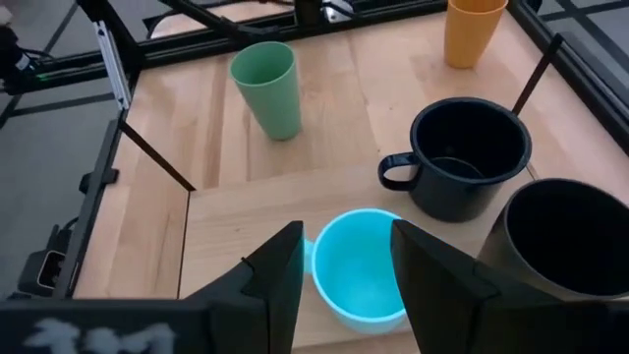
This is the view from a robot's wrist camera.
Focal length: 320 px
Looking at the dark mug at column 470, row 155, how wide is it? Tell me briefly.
It measures about 0.094 meters.
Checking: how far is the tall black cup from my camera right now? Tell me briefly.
Approximately 0.228 meters.
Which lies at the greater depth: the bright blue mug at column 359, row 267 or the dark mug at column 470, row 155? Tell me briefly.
the dark mug
